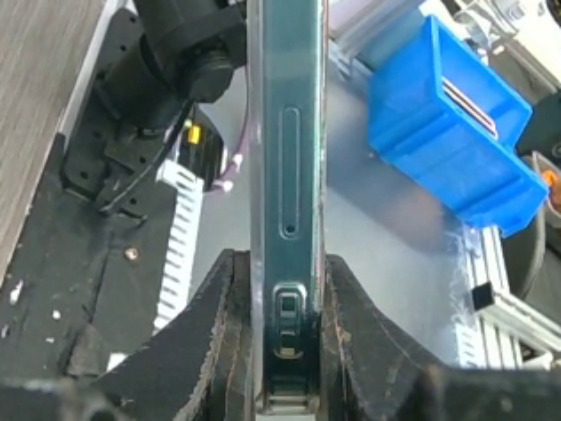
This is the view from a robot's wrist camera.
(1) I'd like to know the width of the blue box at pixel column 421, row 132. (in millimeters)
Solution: 251
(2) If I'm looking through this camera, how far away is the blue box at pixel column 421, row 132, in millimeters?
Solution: 772
